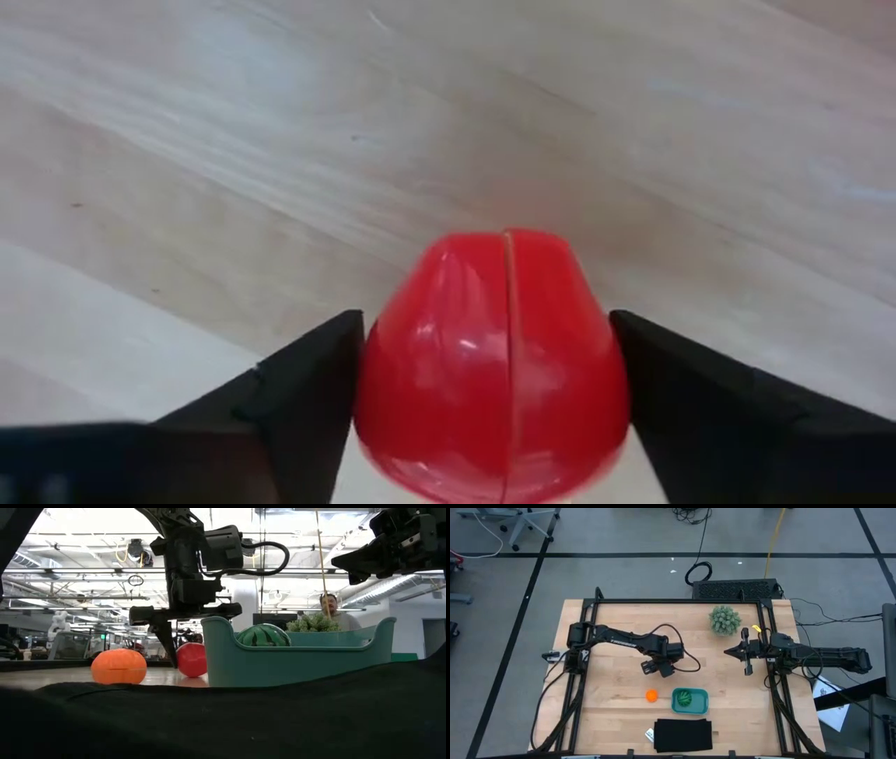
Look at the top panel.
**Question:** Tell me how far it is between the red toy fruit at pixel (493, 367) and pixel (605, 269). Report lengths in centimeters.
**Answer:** 5.3 cm

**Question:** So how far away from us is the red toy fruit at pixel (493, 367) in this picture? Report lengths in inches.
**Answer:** 3.1 in

